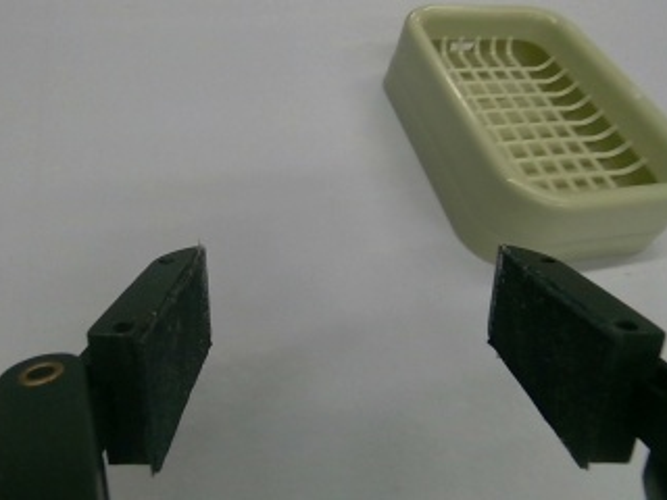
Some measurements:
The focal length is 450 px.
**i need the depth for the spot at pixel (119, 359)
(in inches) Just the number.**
2.5

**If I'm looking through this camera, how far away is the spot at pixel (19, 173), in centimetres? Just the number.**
15.7

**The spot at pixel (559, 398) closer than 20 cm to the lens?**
yes

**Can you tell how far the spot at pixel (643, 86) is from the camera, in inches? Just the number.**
10.2

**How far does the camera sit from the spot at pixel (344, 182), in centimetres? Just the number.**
18.0

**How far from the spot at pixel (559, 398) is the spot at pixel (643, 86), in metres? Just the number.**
0.248

